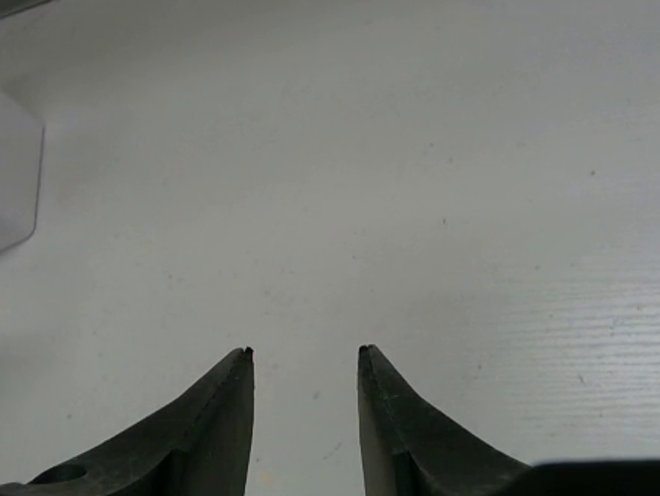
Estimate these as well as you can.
the spot at pixel (617,50) observed depth = 0.369 m
the spot at pixel (280,169) depth value = 0.441 m
distance camera to the spot at pixel (80,408) = 0.418 m
